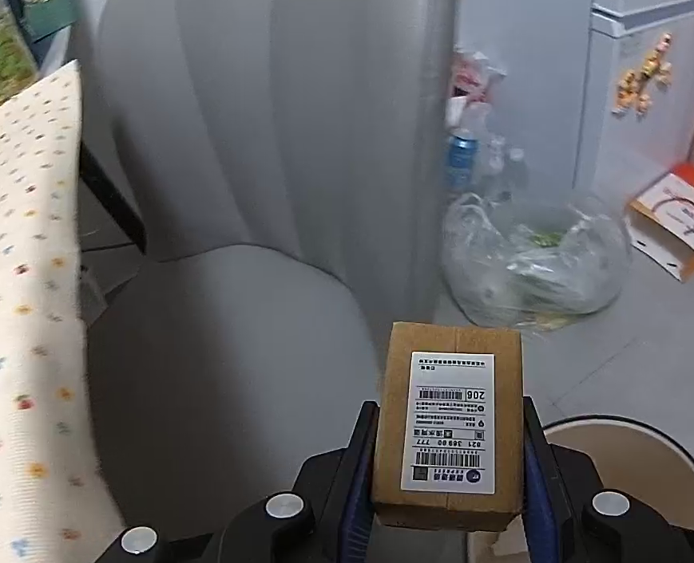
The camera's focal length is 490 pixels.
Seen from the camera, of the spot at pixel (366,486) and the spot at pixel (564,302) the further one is the spot at pixel (564,302).
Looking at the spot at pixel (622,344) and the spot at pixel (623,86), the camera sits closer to the spot at pixel (623,86).
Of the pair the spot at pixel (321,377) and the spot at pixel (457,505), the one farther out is the spot at pixel (321,377).
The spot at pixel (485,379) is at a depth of 4 inches.
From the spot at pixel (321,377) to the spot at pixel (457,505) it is 16 inches.
